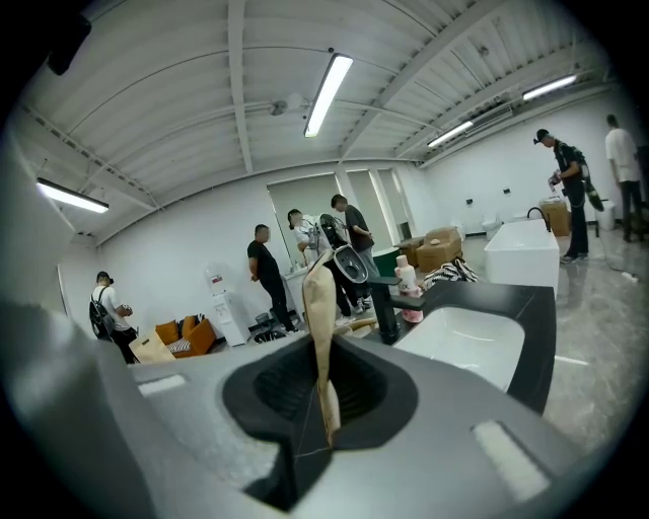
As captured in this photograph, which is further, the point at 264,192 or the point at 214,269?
the point at 264,192

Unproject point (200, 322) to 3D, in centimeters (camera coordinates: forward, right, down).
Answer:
(205.4, -211.9, 107.3)

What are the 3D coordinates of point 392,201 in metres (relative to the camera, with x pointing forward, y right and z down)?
(3.884, 1.873, -1.623)

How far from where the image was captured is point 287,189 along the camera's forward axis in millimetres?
2900

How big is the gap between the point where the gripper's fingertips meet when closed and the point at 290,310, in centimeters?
282.9

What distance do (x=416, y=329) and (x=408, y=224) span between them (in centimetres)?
444.6

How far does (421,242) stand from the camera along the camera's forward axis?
2.96 meters

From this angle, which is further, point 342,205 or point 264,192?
point 264,192

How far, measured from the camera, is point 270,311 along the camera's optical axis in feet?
8.36

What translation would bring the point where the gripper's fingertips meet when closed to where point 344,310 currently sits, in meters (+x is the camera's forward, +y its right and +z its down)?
(1.930, 0.268, 0.651)

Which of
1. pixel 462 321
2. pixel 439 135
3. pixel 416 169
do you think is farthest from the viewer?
pixel 416 169

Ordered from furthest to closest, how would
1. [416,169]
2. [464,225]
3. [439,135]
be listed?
[416,169] → [464,225] → [439,135]

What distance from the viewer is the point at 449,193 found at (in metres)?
3.63

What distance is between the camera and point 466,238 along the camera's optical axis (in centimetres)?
355.5

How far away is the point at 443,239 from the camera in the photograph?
240.3 centimetres

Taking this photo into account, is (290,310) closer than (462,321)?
No

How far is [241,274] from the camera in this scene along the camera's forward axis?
97.97 inches

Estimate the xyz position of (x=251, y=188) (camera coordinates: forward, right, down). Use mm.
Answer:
(2578, -1388, -1359)

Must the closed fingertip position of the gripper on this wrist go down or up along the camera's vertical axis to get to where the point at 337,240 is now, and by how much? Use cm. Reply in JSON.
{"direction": "up", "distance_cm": 28.0}

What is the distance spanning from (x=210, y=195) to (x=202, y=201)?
0.613 feet

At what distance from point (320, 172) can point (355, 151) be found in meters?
1.01

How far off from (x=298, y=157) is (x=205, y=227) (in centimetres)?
219.7

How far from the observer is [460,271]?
1.13m

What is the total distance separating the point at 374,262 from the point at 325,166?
93.17 inches

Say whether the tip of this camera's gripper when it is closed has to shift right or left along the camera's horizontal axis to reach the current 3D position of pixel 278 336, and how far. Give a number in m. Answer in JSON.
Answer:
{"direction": "left", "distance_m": 0.471}

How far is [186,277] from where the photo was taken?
214.2cm

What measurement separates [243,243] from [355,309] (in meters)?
2.18
